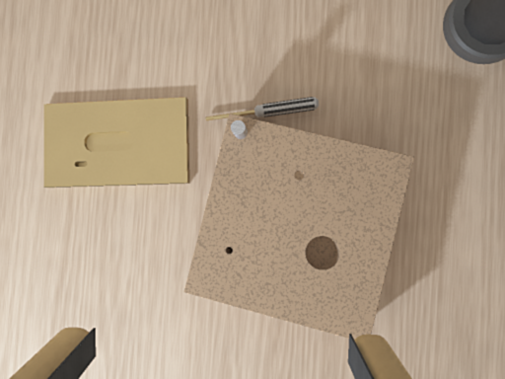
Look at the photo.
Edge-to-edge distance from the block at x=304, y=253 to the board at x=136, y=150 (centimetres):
3.6 centimeters
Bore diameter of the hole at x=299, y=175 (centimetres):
1.0 centimeters
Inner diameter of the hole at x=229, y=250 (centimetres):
0.8 centimeters
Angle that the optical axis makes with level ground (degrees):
85 degrees
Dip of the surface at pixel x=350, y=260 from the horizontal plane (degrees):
0 degrees
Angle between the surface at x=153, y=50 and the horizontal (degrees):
0 degrees
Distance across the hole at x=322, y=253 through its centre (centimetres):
3.4 centimeters
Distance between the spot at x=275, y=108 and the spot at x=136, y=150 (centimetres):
16.9 centimeters
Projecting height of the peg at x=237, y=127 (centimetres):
2.6 centimeters
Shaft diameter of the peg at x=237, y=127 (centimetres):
1.4 centimeters
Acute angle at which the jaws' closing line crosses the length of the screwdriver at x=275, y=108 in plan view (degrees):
8 degrees
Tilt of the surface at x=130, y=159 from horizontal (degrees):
0 degrees
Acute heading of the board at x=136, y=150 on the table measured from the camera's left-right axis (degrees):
1 degree
